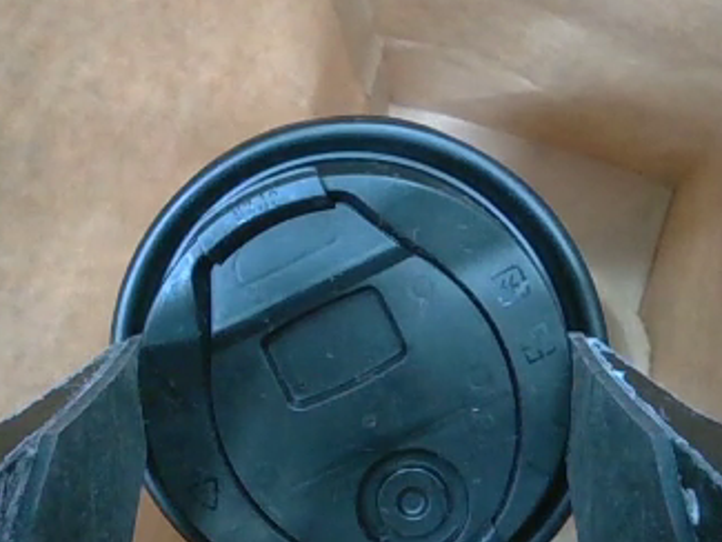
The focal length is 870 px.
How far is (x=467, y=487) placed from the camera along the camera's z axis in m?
0.139

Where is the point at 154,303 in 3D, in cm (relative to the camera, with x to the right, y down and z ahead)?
(-3.3, 0.5, 14.1)

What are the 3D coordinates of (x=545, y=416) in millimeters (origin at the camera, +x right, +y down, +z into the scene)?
(29, 23, 138)

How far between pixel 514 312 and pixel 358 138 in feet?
0.123

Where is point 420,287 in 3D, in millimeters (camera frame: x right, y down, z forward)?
(10, 3, 139)

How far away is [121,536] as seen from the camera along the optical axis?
12.1cm

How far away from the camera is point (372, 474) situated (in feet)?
0.459

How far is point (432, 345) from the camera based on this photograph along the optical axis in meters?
0.139

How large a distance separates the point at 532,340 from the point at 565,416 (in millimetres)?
13

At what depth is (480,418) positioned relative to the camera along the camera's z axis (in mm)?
139

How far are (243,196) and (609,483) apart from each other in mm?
70

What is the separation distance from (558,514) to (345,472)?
0.115 feet

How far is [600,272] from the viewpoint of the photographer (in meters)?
0.354

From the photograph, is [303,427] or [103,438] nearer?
[103,438]

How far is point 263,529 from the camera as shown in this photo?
0.461 ft

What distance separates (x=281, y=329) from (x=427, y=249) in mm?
27

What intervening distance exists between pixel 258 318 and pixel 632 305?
0.238 m

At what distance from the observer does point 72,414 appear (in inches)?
4.20

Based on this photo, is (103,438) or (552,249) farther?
(552,249)

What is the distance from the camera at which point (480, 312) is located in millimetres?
139
